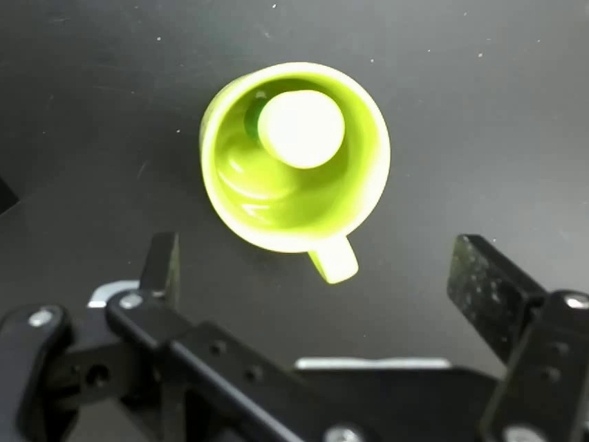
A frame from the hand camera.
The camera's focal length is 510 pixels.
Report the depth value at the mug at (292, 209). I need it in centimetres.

Around 29.4 centimetres.

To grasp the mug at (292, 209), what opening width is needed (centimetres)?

Around 8.8 centimetres.

